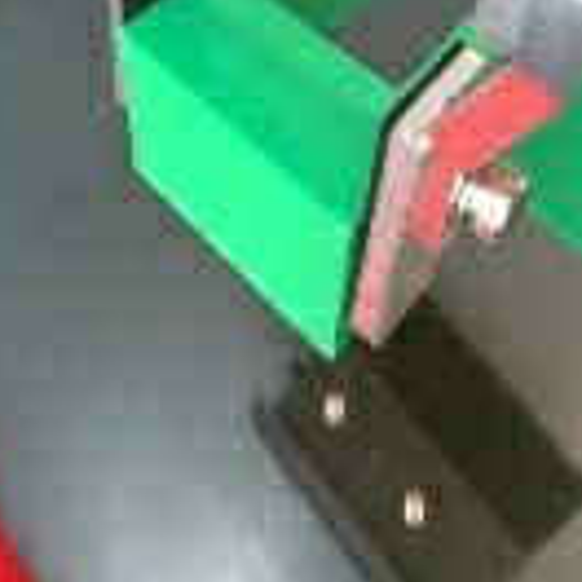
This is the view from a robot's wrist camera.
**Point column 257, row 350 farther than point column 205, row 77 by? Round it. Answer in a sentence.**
It's 21 centimeters deeper.

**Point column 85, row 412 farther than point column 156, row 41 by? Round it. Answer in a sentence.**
It's 20 centimeters deeper.

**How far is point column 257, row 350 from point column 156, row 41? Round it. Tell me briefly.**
Best guess: 22 centimeters.

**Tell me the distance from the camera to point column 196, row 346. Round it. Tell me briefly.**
Maybe 36 centimeters.

